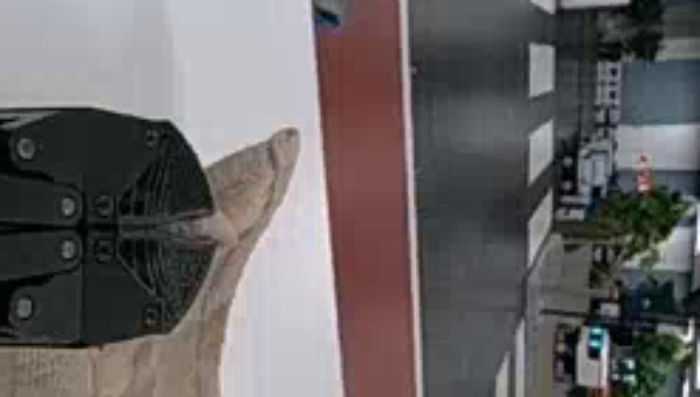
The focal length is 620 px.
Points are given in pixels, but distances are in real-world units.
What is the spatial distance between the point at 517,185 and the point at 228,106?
5649 millimetres

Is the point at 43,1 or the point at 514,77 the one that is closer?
the point at 43,1

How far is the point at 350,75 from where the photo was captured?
8.013 ft

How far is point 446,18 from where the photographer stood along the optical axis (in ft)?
11.714

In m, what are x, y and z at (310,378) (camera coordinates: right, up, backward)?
(-0.030, -0.143, -0.488)

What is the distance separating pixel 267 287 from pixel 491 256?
460.4 centimetres

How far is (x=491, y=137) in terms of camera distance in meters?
4.735

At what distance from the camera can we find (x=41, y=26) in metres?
0.284

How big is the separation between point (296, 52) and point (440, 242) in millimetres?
3207

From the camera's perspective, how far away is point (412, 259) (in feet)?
10.325

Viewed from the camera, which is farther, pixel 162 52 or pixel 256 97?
pixel 256 97

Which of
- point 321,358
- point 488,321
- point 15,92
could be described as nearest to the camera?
point 15,92

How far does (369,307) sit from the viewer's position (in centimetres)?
267.4

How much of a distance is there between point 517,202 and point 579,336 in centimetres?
321.2

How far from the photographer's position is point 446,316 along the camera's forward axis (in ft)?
12.335

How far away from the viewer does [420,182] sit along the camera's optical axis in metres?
3.244

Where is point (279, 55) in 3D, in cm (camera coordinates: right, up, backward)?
(-4.8, 9.9, -44.1)

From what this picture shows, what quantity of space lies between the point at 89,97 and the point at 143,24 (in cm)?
5.3

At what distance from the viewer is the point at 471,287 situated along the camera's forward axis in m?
4.321

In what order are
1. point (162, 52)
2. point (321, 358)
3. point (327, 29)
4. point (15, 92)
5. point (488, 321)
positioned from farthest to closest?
point (488, 321) → point (327, 29) → point (321, 358) → point (162, 52) → point (15, 92)

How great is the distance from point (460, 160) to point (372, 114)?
1464mm

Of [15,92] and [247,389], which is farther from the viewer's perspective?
[247,389]

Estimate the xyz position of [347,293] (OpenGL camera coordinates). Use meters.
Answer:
(-0.004, -0.380, -2.450)
